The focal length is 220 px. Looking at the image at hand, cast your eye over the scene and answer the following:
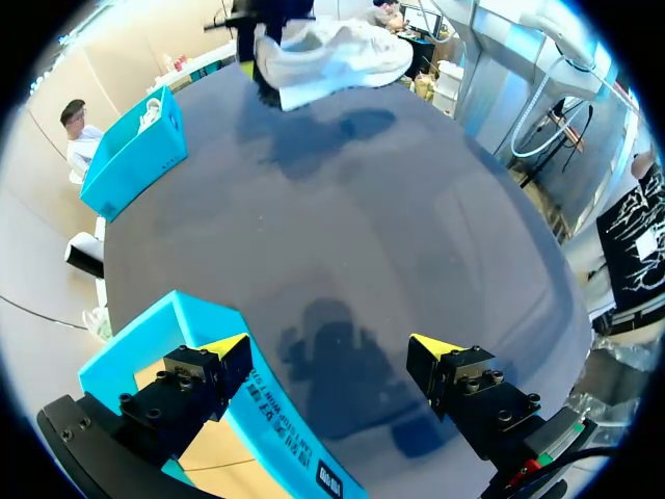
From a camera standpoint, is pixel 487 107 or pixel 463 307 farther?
pixel 487 107

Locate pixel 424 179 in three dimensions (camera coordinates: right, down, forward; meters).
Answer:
(0.175, -0.140, 0.367)

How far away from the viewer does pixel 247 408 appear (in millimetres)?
153

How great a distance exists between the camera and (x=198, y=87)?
0.590m

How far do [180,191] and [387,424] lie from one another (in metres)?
0.568

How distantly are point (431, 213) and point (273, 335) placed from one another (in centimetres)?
31.4

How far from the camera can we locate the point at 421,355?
3.62 inches

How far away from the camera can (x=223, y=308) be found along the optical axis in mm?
250

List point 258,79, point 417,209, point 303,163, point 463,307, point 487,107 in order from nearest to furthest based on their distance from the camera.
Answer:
point 258,79, point 463,307, point 417,209, point 303,163, point 487,107

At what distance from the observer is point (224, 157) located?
40.5 cm

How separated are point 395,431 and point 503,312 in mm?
258

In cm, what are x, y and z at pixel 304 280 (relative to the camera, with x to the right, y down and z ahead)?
(-3.6, 3.6, 30.9)

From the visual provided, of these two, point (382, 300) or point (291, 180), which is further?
point (291, 180)

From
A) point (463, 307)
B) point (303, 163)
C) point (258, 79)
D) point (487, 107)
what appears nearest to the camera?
point (258, 79)

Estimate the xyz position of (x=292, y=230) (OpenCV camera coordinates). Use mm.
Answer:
(-59, -37, 336)

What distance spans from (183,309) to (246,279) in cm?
15.3

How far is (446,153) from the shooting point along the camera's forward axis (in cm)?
39.3

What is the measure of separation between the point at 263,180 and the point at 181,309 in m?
0.285

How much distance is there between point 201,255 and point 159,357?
187 mm

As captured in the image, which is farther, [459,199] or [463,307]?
[459,199]

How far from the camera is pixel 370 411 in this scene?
0.241 metres

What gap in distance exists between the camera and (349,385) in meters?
0.256

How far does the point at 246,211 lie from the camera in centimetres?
35.2
